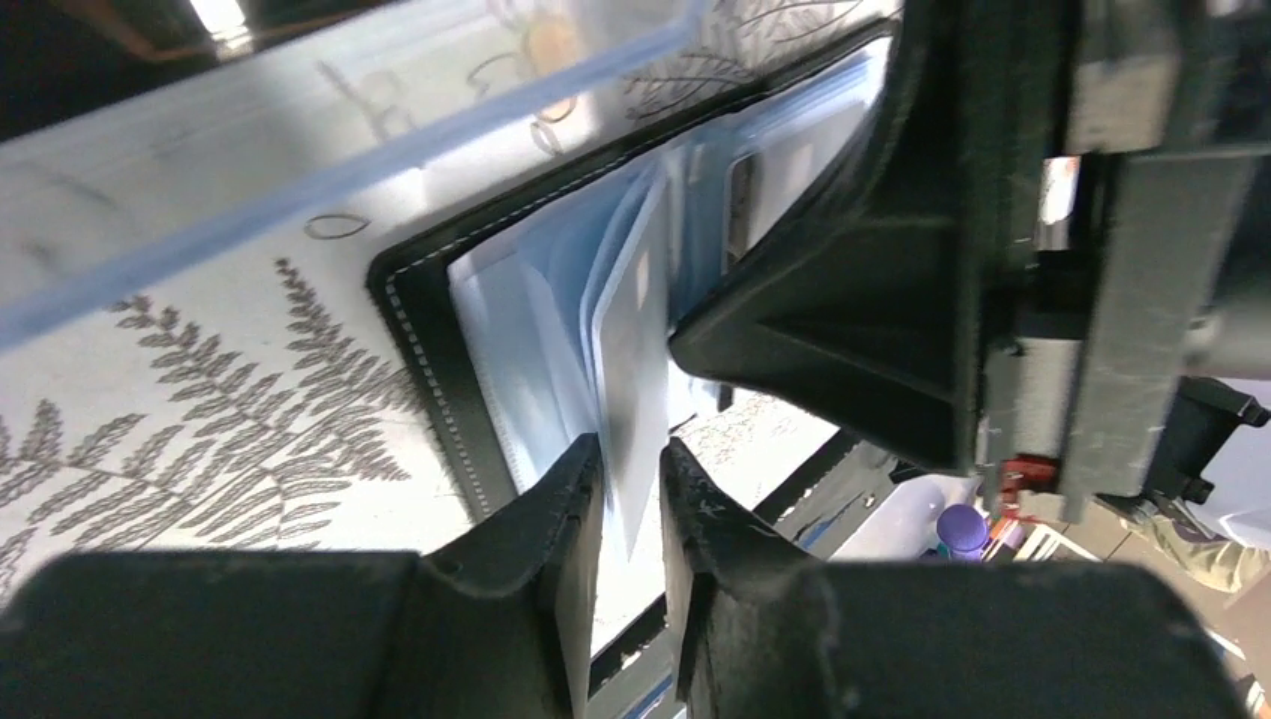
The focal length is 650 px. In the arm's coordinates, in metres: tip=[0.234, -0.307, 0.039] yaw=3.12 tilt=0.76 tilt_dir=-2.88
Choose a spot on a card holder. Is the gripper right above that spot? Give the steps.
Card holder: pixel (535, 295)
Where the gripper would land: (585, 411)
Error right in the picture ~ -0.008 m
Error up in the picture ~ 0.035 m
Picture right, in the arm's axes = (cos(yaw), sin(yaw)) = (cos(3.12), sin(3.12)) = (-1.000, 0.022)
Picture up, in the arm's axes = (-sin(yaw), cos(yaw)) = (-0.022, -1.000)
Move = error right * picture right + error up * picture up = -0.008 * (-1.000, 0.022) + 0.035 * (-0.022, -1.000) = (0.007, -0.035) m
Target = tip + move = (0.234, -0.307) + (0.007, -0.035) = (0.241, -0.342) m
Length of the move = sqrt(0.007**2 + (-0.035)**2) = 0.036 m
Lined up (within 0.02 m)? 0.036 >= 0.02, so no
